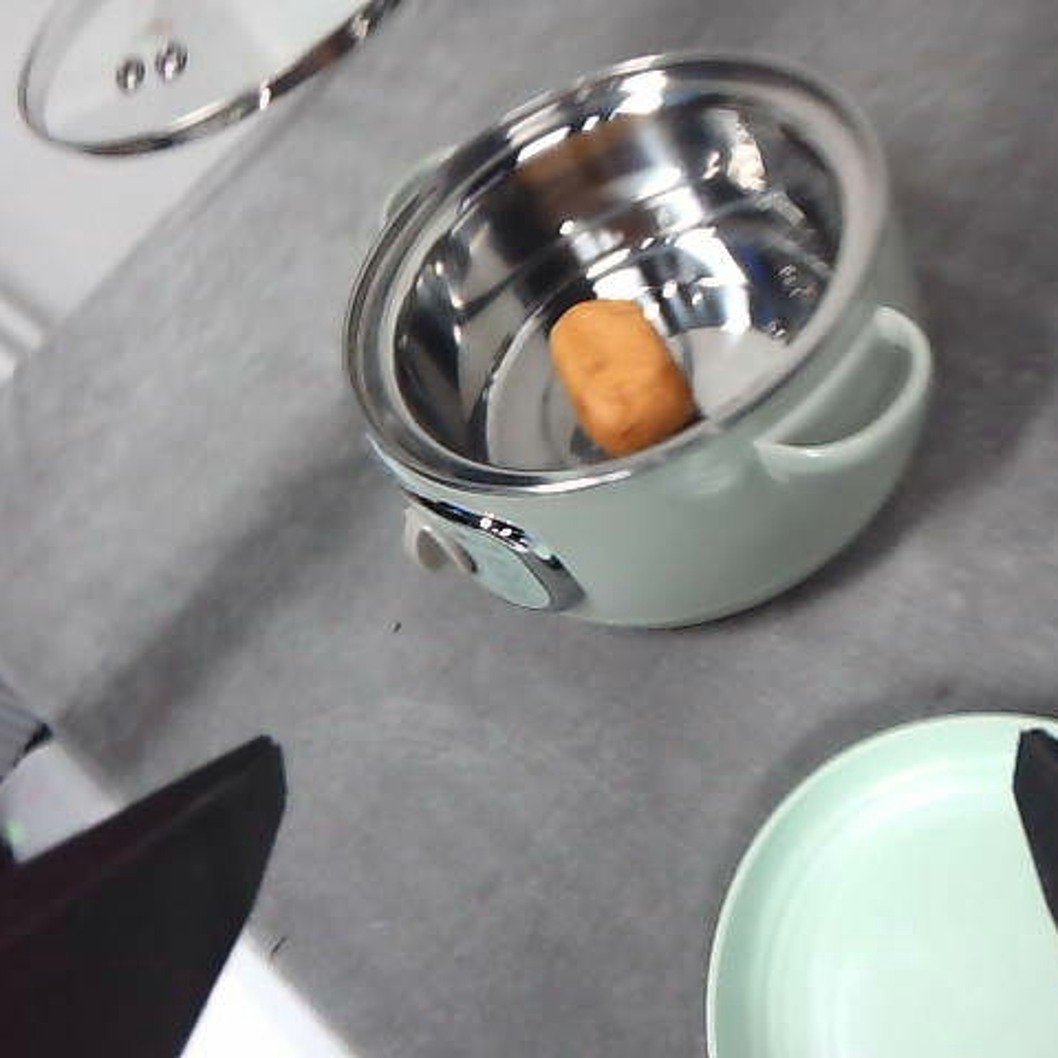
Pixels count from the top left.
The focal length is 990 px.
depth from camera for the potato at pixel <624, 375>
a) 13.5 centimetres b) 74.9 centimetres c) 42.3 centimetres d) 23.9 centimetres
c
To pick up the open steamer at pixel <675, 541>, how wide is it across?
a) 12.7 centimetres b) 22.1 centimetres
b
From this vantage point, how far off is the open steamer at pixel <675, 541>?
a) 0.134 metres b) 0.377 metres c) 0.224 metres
b
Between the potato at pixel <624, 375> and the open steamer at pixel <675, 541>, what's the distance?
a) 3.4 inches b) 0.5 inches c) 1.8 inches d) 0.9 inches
a
